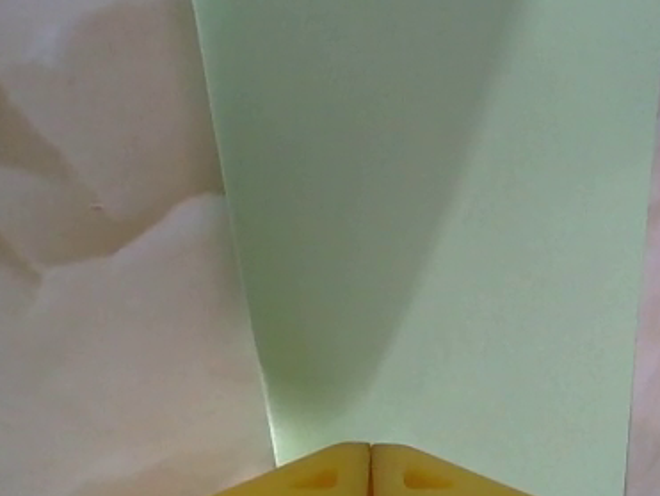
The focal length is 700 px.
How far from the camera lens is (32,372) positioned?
0.252 feet

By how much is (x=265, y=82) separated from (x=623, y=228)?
0.092 metres

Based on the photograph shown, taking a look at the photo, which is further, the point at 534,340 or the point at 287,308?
the point at 534,340

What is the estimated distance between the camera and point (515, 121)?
0.365 feet

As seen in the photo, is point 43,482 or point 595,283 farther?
point 595,283

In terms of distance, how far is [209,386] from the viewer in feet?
0.300

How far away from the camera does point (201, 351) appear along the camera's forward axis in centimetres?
8.9

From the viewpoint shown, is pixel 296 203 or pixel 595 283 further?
pixel 595 283

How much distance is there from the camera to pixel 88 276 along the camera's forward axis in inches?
3.04

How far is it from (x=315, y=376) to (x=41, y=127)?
52 millimetres

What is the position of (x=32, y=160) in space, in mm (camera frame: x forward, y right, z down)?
(70, -29, -9)

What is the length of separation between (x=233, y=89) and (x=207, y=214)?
15 millimetres

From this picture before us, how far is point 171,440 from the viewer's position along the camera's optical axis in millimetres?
91

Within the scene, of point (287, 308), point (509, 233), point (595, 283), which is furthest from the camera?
point (595, 283)

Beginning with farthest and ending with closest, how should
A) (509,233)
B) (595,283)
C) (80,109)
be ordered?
(595,283) > (509,233) > (80,109)

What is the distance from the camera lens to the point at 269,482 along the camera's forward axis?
0.080 meters

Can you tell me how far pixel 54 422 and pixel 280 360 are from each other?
3.0 centimetres

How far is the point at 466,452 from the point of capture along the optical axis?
0.131 meters

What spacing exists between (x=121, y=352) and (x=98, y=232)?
0.050ft

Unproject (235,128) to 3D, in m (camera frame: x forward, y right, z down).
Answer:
(0.082, -0.011, -0.014)

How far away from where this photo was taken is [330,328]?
0.101 metres

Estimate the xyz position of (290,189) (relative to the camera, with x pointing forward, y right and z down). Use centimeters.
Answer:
(9.0, -0.5, -0.7)
